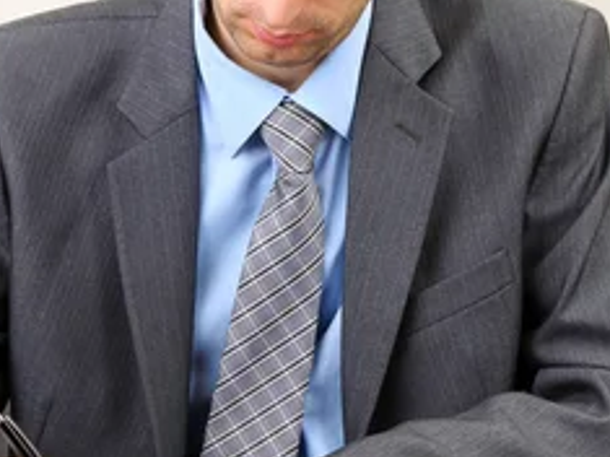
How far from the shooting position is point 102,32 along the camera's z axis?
6.40 ft

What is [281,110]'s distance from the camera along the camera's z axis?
1.89 metres

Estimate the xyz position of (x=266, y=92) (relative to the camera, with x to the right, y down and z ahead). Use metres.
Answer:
(-0.03, -0.11, 1.89)

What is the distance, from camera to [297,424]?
6.02 feet

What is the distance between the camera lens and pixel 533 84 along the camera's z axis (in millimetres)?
1940

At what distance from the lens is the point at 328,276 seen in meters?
1.89

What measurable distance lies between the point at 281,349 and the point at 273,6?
0.95 feet

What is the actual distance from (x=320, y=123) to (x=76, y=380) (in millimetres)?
294

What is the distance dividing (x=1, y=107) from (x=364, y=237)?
1.07 ft

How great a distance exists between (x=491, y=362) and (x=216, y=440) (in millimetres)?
238

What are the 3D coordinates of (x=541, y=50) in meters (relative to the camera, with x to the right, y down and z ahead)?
(0.20, -0.15, 1.96)

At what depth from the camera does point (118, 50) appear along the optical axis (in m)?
1.94

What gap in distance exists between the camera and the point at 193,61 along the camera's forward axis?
1900mm

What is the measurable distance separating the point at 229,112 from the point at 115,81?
0.11 m

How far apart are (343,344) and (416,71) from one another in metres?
0.24

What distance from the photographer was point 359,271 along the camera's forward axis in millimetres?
1861

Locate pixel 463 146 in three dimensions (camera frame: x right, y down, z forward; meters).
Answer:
(0.13, -0.07, 1.91)

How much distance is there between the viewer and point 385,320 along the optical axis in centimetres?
185
